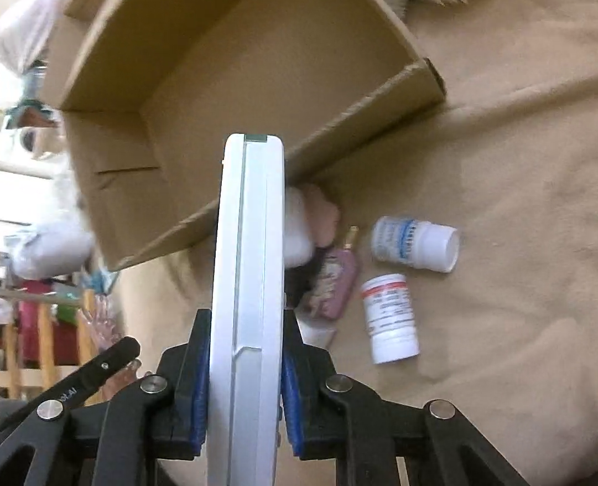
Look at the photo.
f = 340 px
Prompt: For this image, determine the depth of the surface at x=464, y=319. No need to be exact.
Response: 6 inches

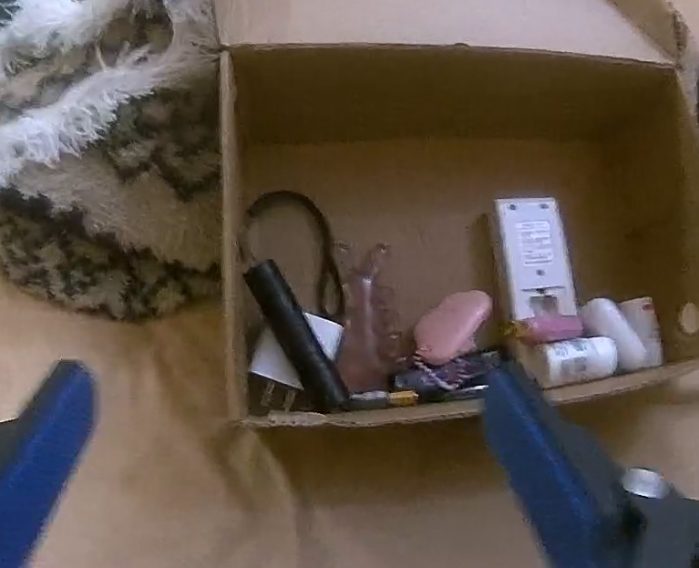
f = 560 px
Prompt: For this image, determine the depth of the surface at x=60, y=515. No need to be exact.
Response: 10 inches

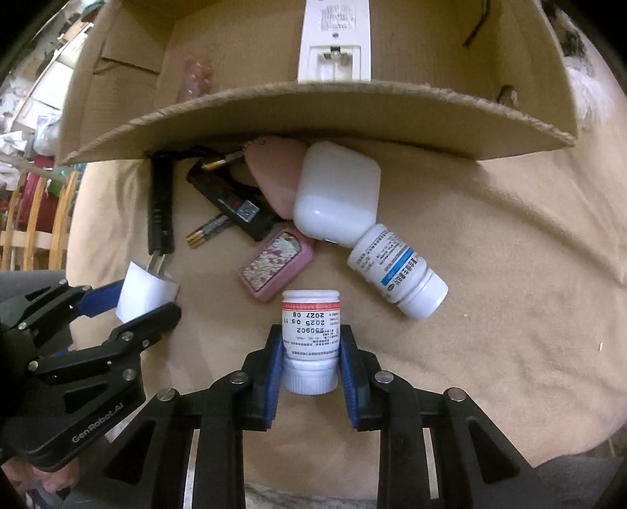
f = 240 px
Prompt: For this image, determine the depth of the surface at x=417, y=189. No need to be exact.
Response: 5 inches

